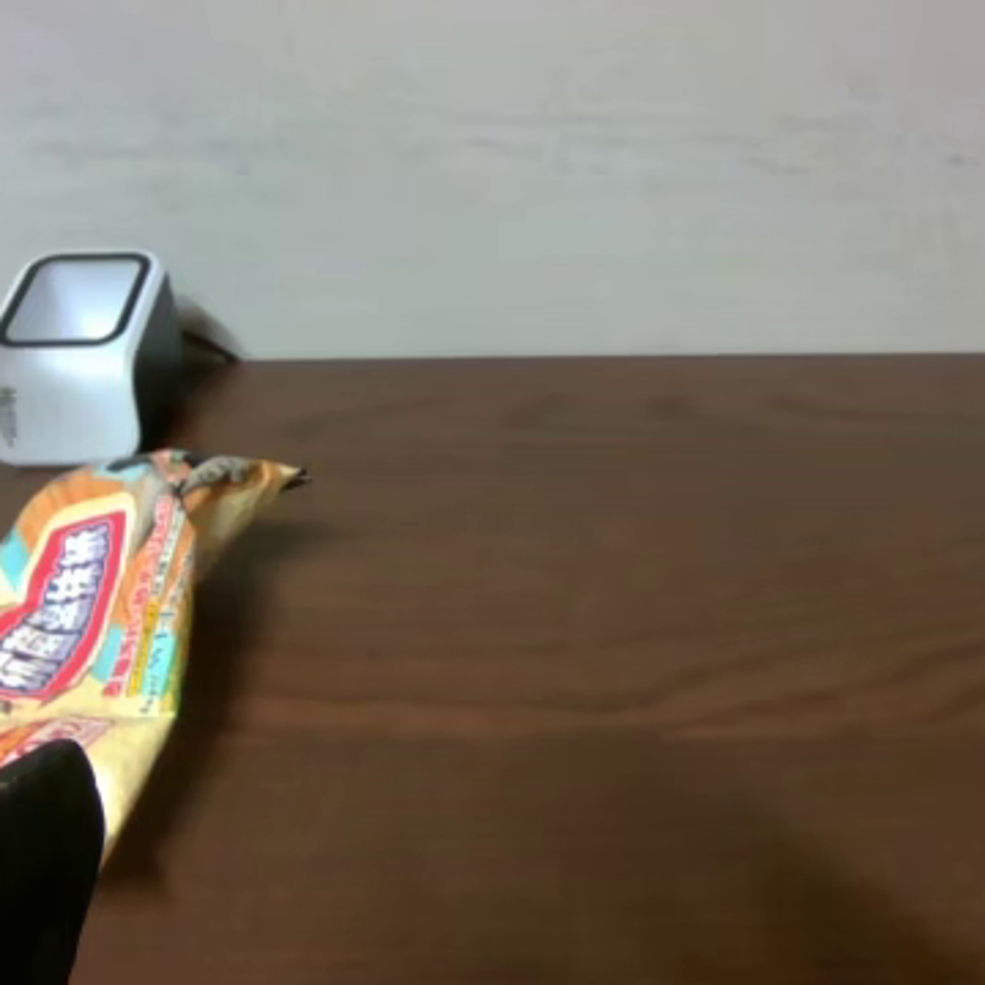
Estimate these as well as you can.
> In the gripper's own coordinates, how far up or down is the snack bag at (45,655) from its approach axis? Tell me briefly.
You'd move 10.9 cm down.
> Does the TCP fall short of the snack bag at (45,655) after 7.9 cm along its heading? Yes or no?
yes
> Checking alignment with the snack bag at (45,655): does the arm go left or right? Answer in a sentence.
From the hand's current position, the snack bag at (45,655) is to the left.
